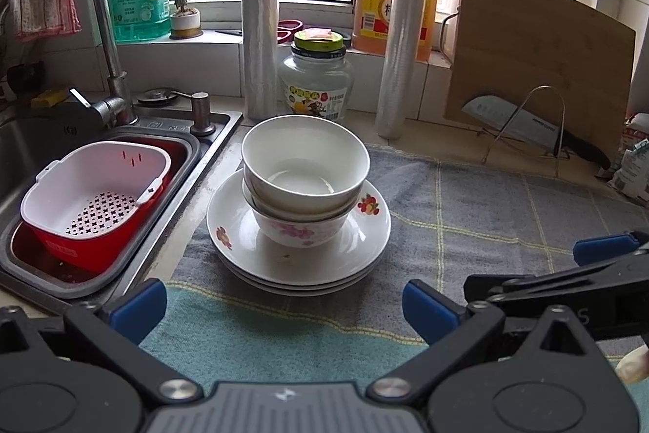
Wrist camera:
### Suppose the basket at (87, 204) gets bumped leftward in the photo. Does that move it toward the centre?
no

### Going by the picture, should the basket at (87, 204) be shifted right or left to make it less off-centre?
right

